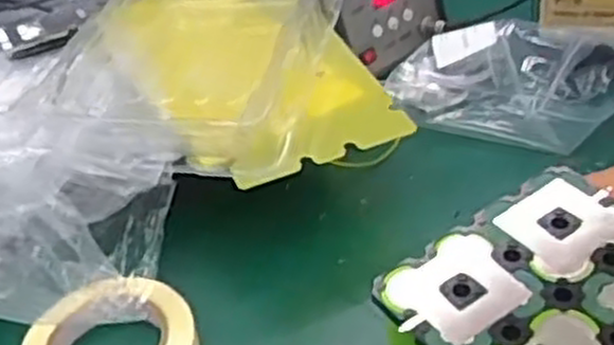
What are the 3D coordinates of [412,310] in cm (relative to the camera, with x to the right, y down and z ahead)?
(5.1, 6.7, 40.7)

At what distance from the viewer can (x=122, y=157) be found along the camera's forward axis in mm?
572

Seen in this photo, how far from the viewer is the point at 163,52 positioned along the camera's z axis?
674mm

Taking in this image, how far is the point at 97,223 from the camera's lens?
572mm

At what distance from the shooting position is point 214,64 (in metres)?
0.651

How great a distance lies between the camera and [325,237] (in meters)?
0.647

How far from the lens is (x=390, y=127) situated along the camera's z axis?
0.601 meters

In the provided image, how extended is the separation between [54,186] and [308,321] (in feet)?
0.660

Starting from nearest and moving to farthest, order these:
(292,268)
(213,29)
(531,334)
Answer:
(531,334)
(292,268)
(213,29)

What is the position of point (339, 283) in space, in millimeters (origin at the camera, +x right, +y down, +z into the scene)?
(24, 81, 615)

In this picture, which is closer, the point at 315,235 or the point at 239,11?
the point at 315,235

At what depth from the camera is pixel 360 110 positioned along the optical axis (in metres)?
0.626

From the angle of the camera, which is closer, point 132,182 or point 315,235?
point 132,182

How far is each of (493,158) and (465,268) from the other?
0.296m

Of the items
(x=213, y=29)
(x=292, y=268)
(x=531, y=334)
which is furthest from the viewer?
(x=213, y=29)

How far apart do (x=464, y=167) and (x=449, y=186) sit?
0.026m

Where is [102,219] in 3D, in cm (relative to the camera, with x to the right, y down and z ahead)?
(-14.0, 3.2, 57.4)

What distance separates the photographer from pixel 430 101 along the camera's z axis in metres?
0.746

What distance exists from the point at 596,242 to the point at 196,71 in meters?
0.345

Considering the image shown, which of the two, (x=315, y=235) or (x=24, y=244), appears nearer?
(x=24, y=244)

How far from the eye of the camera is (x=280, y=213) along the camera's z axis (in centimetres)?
66.4

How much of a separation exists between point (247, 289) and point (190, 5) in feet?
0.883

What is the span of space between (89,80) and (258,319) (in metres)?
0.234
